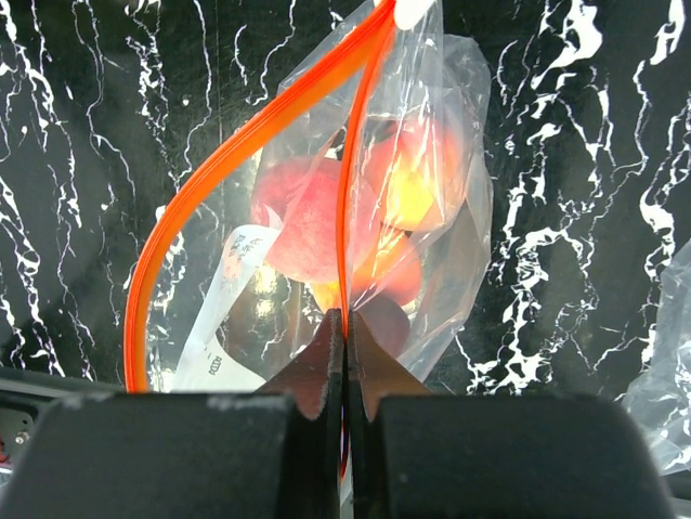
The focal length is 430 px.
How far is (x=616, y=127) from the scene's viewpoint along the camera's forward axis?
0.29 meters

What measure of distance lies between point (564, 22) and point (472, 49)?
59 mm

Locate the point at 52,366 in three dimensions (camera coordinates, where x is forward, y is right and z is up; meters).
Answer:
(0.455, -0.317, -0.116)

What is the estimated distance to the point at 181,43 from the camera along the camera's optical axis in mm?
319

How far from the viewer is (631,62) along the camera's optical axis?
274mm

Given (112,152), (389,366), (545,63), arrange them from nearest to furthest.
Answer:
(389,366), (545,63), (112,152)

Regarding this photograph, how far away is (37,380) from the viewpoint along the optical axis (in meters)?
0.47

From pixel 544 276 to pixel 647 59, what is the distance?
16.1cm

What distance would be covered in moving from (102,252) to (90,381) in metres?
0.16

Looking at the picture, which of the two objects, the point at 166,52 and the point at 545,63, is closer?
the point at 545,63

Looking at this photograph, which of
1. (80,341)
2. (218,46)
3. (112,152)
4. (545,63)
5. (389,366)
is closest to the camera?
(389,366)

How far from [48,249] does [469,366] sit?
40.7 centimetres

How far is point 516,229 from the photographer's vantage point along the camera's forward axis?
1.059 ft

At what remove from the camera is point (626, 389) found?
0.35 meters

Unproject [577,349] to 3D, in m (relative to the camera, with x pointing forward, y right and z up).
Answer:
(0.347, 0.193, -0.075)

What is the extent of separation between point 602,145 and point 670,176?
0.05m

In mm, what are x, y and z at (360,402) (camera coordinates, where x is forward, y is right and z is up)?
(75, 3, -25)

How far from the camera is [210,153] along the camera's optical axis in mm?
344

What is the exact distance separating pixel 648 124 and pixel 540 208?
3.39 inches

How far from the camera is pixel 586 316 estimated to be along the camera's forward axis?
33.7 centimetres

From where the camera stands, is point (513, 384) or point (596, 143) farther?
point (513, 384)

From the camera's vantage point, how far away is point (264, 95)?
322mm

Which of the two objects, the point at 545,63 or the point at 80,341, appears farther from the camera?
the point at 80,341
